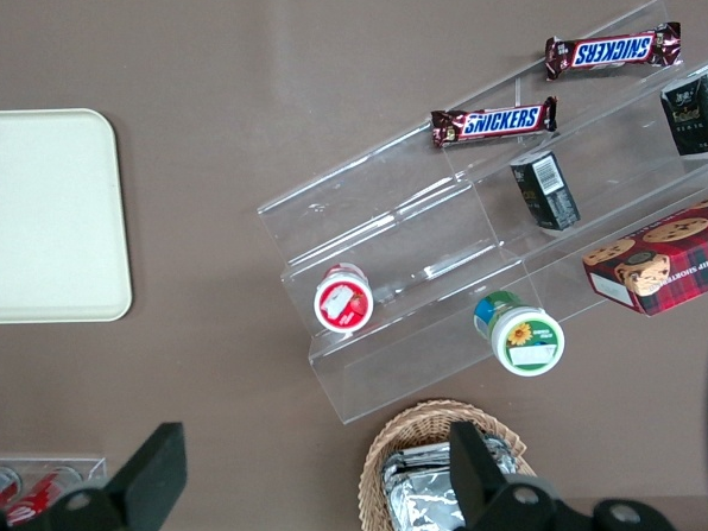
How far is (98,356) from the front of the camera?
59.5 cm

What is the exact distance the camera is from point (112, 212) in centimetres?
56.0

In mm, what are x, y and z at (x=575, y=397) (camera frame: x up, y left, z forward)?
(-166, -278, 597)

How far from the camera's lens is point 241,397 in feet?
1.976

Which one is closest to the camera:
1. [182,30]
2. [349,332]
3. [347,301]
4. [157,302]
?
[347,301]

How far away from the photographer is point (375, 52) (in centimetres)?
52.5

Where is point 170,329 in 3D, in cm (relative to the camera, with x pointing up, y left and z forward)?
(-8.0, 22.8, 58.7)

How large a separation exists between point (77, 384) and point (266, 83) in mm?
444

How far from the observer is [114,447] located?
2.033ft

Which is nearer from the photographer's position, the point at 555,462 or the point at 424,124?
the point at 424,124

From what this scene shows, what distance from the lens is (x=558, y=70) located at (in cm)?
50.2

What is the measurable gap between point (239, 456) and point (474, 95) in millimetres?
532

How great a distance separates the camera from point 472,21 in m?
0.519

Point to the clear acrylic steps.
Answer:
[440,255]

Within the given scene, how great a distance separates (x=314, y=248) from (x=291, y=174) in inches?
3.60

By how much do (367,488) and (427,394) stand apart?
5.29 inches

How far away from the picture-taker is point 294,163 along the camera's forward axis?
0.546 metres

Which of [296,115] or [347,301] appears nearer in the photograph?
[347,301]
